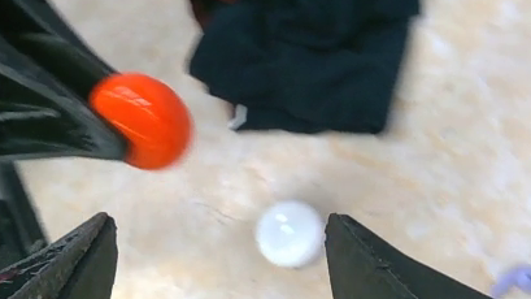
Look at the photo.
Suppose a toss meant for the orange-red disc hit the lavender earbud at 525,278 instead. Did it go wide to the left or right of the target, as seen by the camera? Right.
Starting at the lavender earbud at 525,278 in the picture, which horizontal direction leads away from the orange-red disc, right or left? Right.
